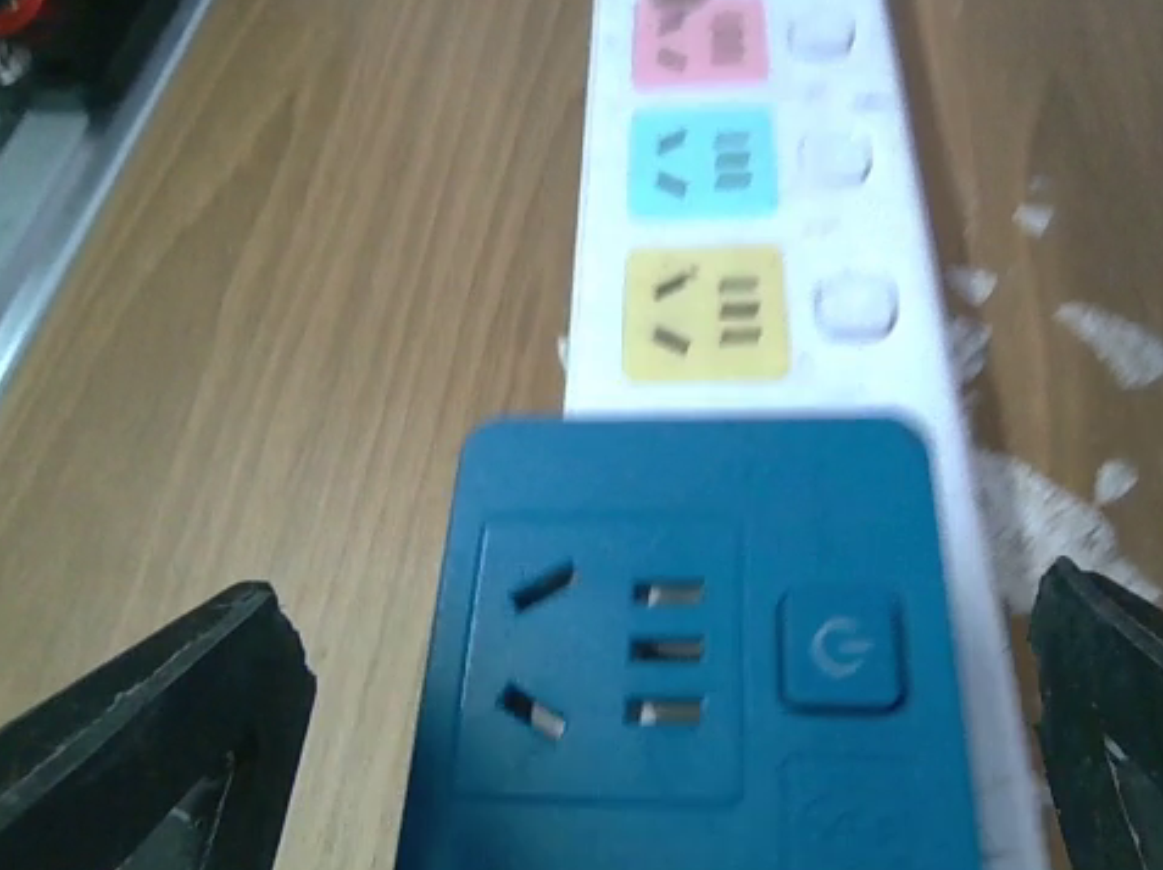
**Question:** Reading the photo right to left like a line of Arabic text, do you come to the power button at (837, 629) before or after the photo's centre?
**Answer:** Before.

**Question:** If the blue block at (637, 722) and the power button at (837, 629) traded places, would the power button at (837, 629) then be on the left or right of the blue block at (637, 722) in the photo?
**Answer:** Left.

